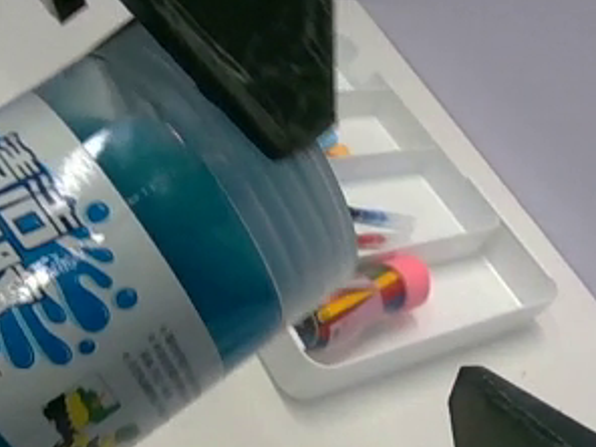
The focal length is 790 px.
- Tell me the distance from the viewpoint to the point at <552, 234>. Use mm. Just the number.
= 774
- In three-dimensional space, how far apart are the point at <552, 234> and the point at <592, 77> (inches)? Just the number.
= 5.9
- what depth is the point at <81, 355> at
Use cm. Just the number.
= 11.5
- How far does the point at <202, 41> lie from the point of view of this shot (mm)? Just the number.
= 122
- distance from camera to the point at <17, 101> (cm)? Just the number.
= 13.1
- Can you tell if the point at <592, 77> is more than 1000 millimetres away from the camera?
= no
